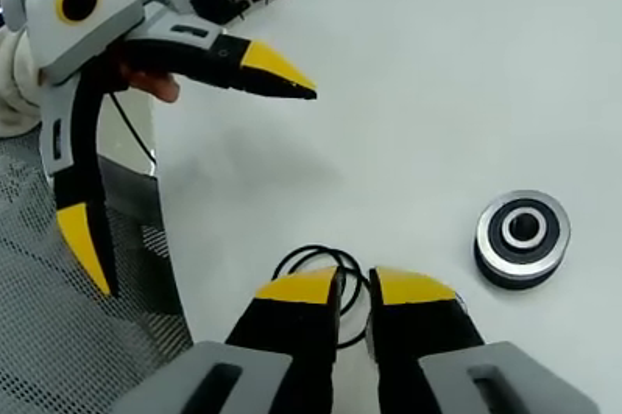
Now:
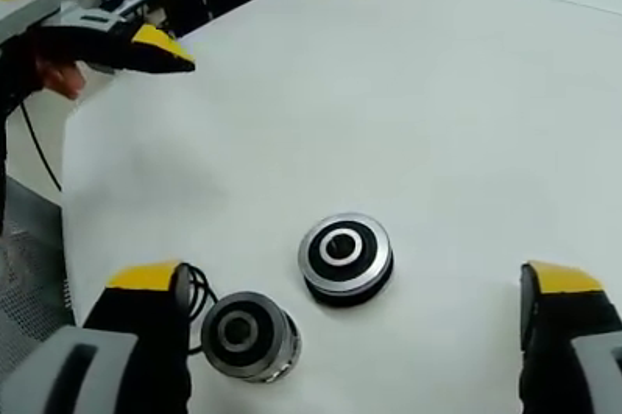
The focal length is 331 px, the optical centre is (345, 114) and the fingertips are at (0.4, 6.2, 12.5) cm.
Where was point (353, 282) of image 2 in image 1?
[534, 265]
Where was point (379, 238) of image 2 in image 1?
[561, 221]
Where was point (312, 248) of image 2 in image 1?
[492, 226]
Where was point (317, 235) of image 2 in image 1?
[496, 213]
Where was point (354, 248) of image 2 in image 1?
[538, 229]
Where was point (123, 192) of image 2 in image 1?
[224, 176]
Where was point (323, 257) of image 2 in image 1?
[505, 237]
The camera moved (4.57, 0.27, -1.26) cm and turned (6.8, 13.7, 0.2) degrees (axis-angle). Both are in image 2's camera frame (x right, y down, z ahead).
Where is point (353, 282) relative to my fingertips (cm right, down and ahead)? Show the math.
In image 1: (534, 265)
Lens distortion: too large to triangulate
Estimated depth ≈ 12.2 cm
Right of the camera ≈ 0.3 cm
Down from the camera ≈ 6.8 cm
From the fingertips = (right, down, depth) - fingertips = (0.3, 6.8, 12.2) - (0.4, 6.2, 12.5) = (-0.1, 0.6, -0.3) cm
Is that point where the fingertips would close? yes
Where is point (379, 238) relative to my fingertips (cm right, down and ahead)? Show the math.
In image 1: (561, 221)
Lens distortion: too large to triangulate
Estimated depth ≈ 13.5 cm
Right of the camera ≈ 1.5 cm
Down from the camera ≈ 5.4 cm
From the fingertips = (right, down, depth) - fingertips = (1.5, 5.4, 13.5) - (0.4, 6.2, 12.5) = (1.1, -0.8, 1.0) cm
Is that point where the fingertips would close? maybe
